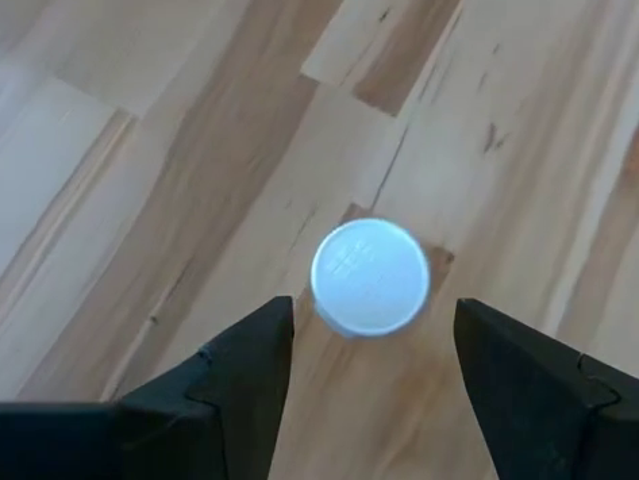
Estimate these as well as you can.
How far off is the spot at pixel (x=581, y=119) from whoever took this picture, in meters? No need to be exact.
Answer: I'd estimate 0.18 m.
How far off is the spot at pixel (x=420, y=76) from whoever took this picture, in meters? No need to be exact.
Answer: I'd estimate 0.18 m.
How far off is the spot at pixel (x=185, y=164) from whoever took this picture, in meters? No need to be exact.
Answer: I'd estimate 0.17 m.
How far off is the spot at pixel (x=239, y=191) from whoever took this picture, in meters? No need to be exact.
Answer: I'd estimate 0.17 m.
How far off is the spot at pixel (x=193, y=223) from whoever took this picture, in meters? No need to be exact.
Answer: I'd estimate 0.17 m.
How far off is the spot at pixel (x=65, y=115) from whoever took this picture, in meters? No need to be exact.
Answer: I'd estimate 0.18 m.
